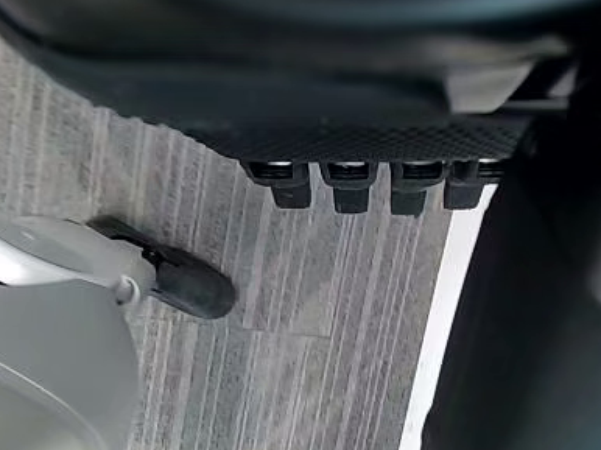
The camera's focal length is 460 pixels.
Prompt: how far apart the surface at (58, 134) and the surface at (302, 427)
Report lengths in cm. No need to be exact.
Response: 50cm

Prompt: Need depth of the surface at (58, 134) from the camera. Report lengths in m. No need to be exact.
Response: 0.61m

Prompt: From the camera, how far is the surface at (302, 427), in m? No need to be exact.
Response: 0.68m

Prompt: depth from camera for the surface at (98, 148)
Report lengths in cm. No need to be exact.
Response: 62cm

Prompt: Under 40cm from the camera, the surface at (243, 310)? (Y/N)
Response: N

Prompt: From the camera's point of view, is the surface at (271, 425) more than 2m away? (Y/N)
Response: N

